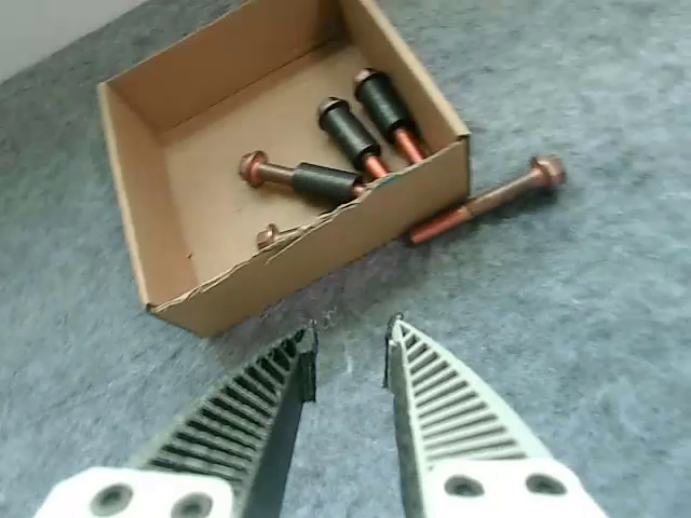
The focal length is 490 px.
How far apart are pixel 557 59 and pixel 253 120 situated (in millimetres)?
176

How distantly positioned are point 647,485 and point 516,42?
222mm

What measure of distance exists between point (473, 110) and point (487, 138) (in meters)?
0.02

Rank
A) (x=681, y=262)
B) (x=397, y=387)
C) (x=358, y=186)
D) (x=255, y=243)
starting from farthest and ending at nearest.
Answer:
(x=255, y=243), (x=358, y=186), (x=681, y=262), (x=397, y=387)

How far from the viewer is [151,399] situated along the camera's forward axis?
24.8 centimetres

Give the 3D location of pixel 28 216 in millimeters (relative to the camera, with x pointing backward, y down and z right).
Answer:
(-333, -28, -216)

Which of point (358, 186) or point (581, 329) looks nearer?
point (581, 329)

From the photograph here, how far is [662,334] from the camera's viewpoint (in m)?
0.19

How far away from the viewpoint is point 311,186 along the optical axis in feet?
0.82

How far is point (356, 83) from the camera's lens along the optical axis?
266mm

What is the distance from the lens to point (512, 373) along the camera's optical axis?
0.665 ft

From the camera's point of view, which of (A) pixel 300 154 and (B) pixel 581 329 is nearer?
(B) pixel 581 329

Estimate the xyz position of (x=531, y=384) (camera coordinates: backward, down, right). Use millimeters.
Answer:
(-199, 51, 76)

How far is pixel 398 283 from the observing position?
0.23 meters

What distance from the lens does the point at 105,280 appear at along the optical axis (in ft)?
0.95

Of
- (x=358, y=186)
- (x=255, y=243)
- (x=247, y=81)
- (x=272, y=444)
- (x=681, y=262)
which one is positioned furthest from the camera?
(x=247, y=81)

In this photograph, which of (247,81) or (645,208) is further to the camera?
(247,81)

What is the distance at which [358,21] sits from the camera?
0.27 meters

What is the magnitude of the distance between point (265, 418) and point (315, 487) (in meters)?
0.13

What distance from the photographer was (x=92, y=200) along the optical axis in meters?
0.32

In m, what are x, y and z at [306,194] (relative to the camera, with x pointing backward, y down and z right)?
(-0.269, -0.035, -0.022)

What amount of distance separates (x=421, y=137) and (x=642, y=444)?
0.545 ft

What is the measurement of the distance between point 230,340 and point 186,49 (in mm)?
167
